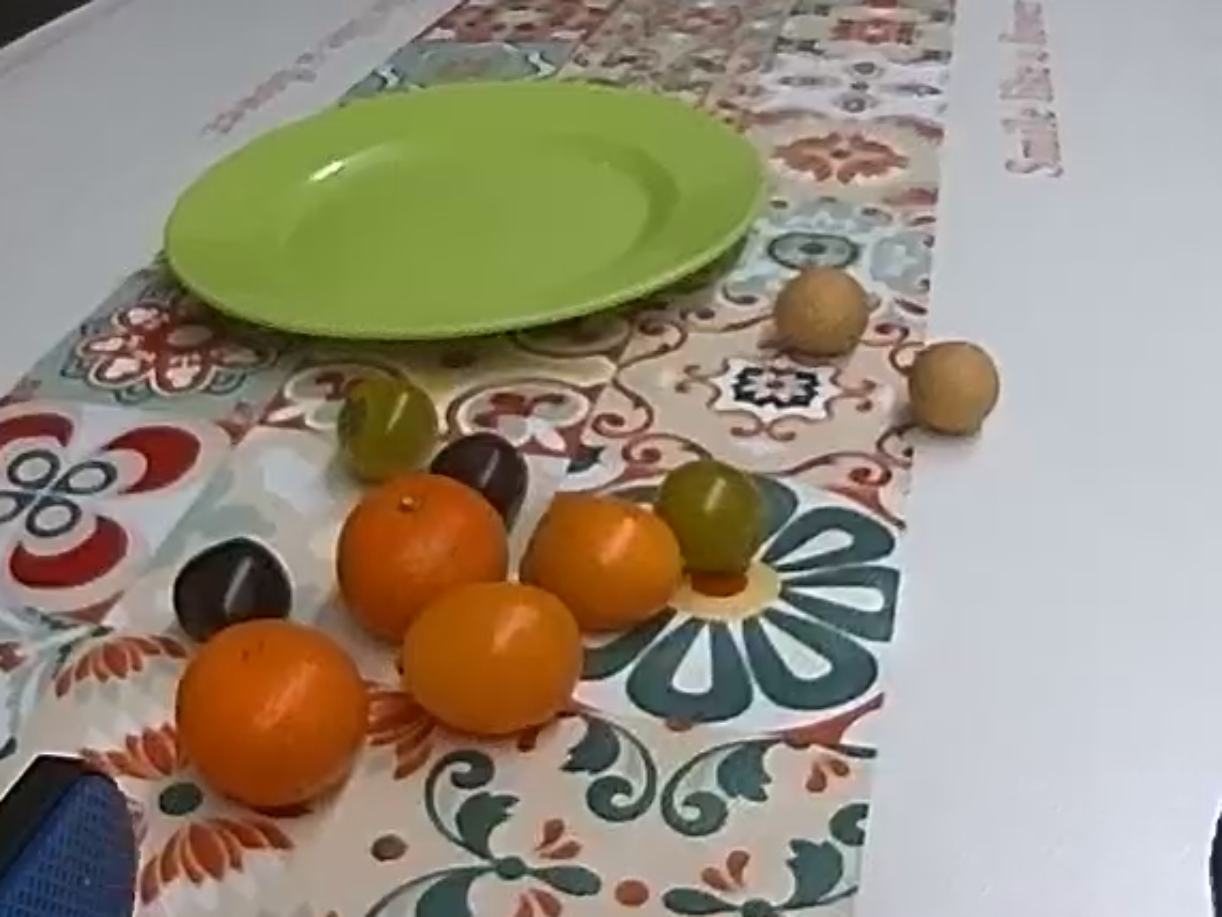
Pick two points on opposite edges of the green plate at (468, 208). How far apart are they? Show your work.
Actual span ≈ 21.8 cm
Edges: (166, 256), (759, 164)
Span in pixels = √((759 - 166)² + (256 - 164)²) = 600 px
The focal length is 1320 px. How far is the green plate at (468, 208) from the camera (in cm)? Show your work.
Distance = focal length × actual span / span in pixels = 1320 × 21.8 / 600 = 48.0 cm
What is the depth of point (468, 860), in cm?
24.6
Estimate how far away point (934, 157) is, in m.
0.543
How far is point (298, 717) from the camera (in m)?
0.246
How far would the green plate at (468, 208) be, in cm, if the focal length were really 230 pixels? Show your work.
Distance = focal length × actual span / span in pixels = 230 × 21.8 / 600 = 8.4 cm
